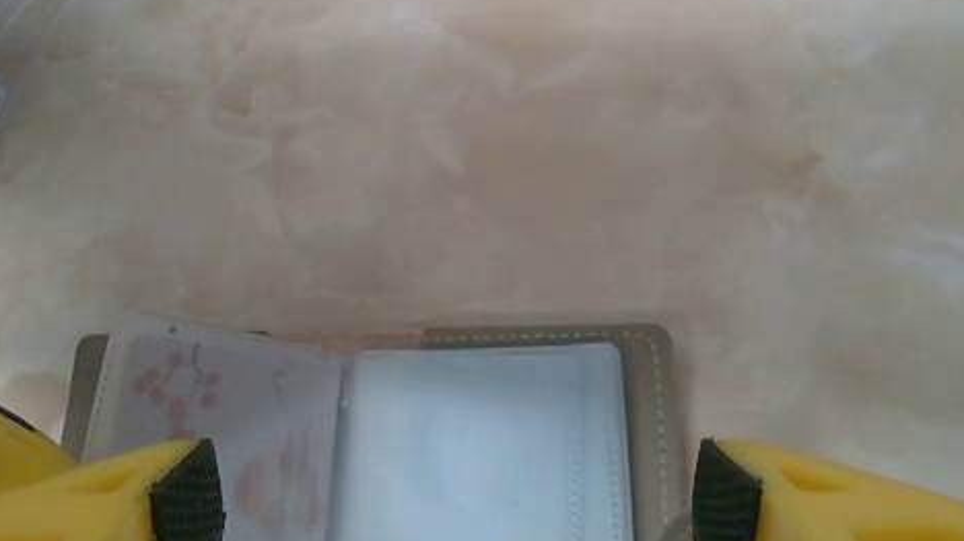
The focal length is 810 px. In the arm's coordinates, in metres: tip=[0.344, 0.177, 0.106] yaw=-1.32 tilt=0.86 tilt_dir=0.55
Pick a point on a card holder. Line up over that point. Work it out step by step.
Card holder: pixel (476, 496)
Where the gripper would land: (590, 480)
Error right in the image ≈ -0.025 m
Error up in the image ≈ -0.003 m
Image right, in the arm's axes = (cos(yaw), sin(yaw)) = (cos(-1.32), sin(-1.32)) = (0.248, -0.969)
Image up, in the arm's axes = (-sin(yaw), cos(yaw)) = (0.969, 0.248)
Move = error right × image right + error up × image up = -0.025 × (0.248, -0.969) + (-0.003) × (0.969, 0.248) = (-0.009, 0.023) m
Target = tip + move = (0.344, 0.177) + (-0.009, 0.023) = (0.335, 0.200) m
Distance to move = √((-0.009)² + 0.023²) = 0.025 m
Lined up to begin with (within 0.02 m)? 0.025 ≥ 0.02, so no
